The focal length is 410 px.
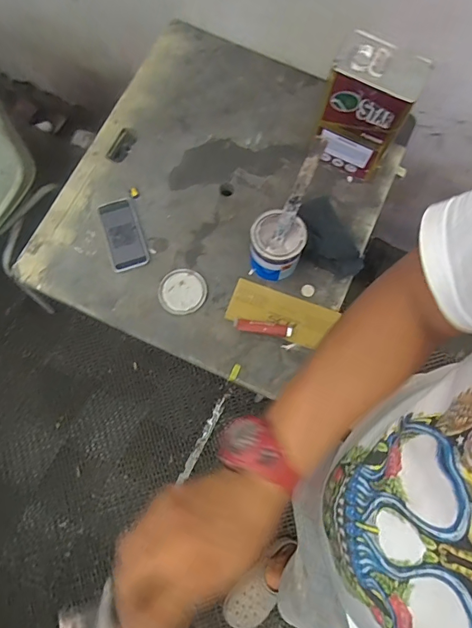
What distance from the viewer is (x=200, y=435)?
1431 mm

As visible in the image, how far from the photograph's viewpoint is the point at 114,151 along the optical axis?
98.1cm

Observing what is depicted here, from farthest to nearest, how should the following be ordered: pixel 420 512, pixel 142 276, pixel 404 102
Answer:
pixel 142 276, pixel 404 102, pixel 420 512

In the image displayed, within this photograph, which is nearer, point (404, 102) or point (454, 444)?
point (454, 444)

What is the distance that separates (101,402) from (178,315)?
75.5 centimetres

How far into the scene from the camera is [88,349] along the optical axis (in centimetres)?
148.7

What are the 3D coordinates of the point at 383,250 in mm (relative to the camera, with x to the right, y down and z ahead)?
(599, -259, 1693)

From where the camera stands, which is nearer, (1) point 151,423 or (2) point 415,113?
(2) point 415,113

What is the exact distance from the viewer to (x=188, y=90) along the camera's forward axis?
1.008m

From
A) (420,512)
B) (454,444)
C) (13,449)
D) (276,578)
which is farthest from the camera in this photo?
(13,449)

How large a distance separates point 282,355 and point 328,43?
2.598ft

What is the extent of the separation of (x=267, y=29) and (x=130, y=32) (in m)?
0.516

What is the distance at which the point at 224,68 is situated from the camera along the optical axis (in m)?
1.035

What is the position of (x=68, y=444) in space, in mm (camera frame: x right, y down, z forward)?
(-579, 452, 1433)

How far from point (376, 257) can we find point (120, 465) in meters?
1.285

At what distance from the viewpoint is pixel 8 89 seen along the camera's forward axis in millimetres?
1877

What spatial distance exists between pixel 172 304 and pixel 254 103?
546mm

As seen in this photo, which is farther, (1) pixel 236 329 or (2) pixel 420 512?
(1) pixel 236 329

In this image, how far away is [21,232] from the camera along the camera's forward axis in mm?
1227

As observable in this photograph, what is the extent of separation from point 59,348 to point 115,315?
73.8 cm

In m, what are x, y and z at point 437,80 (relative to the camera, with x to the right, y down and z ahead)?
(0.440, -0.511, 0.905)

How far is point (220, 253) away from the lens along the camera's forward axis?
91.5 cm

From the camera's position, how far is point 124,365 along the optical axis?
4.872ft
